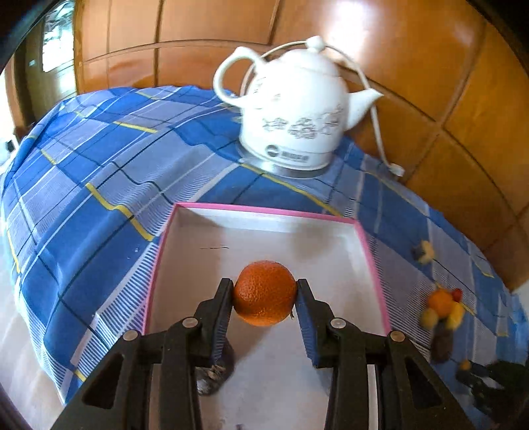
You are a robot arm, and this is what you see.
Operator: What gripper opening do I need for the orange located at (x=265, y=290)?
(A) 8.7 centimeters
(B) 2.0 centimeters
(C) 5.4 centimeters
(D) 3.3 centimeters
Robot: D
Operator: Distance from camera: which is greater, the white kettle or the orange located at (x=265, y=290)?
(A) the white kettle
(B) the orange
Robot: A
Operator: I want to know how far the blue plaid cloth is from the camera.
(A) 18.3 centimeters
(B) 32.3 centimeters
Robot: A
